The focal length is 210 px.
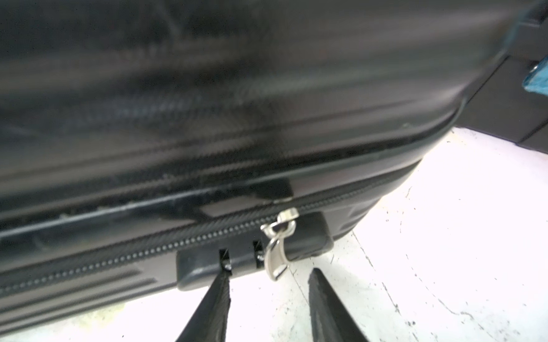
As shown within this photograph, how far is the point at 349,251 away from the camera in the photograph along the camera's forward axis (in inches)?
7.30

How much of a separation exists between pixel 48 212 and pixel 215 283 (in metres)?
0.058

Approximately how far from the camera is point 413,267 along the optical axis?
180 mm

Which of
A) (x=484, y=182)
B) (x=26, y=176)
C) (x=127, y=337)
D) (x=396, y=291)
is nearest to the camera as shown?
(x=26, y=176)

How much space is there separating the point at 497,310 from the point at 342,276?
0.112 m

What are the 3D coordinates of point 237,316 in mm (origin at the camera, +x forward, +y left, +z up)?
(158, 27, -100)

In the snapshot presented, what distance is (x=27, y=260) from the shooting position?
6.9 centimetres

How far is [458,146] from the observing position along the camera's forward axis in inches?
9.96

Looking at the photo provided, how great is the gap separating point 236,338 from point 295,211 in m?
0.115

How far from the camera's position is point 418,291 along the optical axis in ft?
0.560

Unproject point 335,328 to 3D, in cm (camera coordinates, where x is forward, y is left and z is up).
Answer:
(6.8, -1.9, -4.5)

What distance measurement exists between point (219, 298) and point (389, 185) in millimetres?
87

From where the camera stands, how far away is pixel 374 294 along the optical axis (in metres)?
0.169

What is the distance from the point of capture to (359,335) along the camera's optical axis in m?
0.066

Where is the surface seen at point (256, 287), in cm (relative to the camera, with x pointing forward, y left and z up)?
(16.8, 1.4, -8.6)

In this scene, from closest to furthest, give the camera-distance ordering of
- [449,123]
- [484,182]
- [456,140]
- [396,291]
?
[449,123] < [396,291] < [484,182] < [456,140]

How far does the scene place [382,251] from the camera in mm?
186

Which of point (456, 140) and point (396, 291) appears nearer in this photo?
point (396, 291)

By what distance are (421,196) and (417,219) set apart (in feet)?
0.088

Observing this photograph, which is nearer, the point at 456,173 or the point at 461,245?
the point at 461,245

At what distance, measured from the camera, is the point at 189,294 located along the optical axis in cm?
16.4

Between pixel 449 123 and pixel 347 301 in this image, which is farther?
pixel 347 301

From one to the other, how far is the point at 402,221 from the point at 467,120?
6.18 inches
